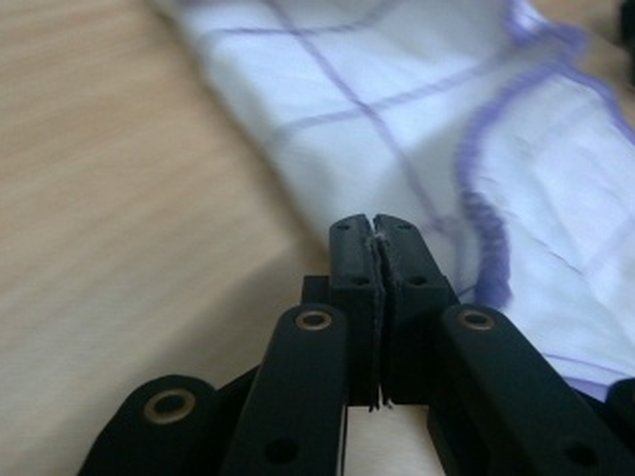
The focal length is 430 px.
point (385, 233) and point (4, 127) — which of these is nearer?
point (385, 233)

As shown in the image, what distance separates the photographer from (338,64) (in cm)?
16.2

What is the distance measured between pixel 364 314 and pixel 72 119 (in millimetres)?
119

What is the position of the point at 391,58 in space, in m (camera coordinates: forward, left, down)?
(0.170, -0.030, -0.072)

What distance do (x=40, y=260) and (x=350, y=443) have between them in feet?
0.318

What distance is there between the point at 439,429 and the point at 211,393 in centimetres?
4.0

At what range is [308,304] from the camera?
76 mm

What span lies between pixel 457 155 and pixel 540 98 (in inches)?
2.44

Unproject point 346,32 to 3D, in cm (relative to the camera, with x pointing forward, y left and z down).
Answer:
(17.1, -1.2, -8.2)

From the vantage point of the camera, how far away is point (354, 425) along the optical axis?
0.368 feet

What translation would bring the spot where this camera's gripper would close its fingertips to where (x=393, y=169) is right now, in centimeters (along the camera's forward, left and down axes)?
(2.2, -1.1, -2.8)

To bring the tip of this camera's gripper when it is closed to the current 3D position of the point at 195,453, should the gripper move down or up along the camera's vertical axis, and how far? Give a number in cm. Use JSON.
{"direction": "down", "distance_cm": 2.0}

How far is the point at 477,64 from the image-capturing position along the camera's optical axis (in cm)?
17.8

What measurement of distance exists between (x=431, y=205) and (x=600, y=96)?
0.119 metres

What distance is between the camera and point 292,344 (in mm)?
66

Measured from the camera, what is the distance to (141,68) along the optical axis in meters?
0.154

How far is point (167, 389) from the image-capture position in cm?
6.1

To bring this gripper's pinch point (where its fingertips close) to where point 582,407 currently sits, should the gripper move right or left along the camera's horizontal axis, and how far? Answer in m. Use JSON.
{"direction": "right", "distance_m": 0.020}

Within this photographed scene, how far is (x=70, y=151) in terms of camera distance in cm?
13.5

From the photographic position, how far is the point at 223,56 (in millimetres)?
147

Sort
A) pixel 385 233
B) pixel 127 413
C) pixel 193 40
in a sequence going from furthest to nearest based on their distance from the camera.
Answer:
pixel 193 40 > pixel 385 233 > pixel 127 413

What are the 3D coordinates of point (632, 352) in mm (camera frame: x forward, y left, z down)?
(116, -87, 32)

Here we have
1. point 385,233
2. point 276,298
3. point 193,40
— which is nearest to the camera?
point 385,233

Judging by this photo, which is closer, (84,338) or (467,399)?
(467,399)

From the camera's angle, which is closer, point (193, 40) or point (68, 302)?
point (68, 302)

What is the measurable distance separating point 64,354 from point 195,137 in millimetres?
76

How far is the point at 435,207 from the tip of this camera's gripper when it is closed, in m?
0.032
